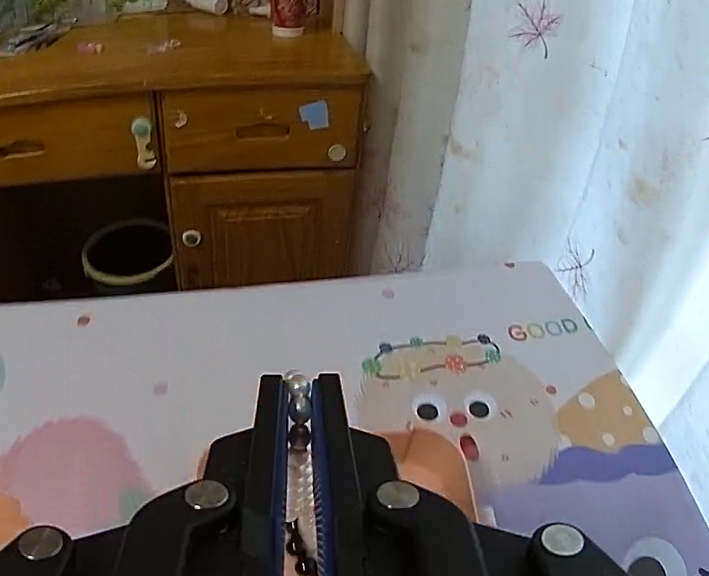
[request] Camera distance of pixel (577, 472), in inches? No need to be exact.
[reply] Depth: 15 inches.
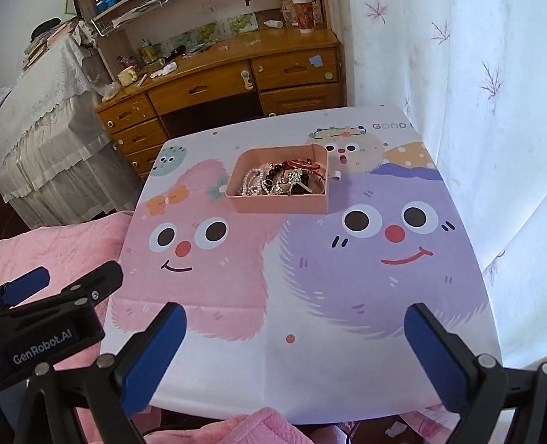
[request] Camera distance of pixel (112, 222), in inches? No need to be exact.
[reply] Depth: 30 inches.
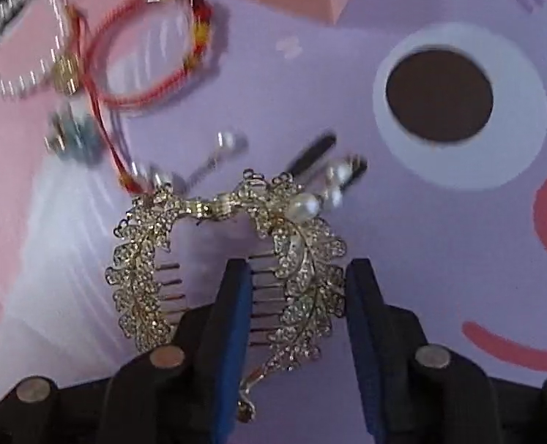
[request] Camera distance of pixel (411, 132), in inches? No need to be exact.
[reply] Depth: 6 inches.
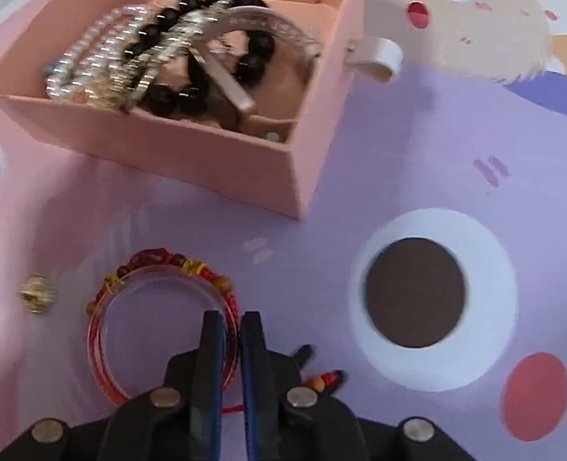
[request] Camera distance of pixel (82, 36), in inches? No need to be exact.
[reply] Depth: 8 inches.
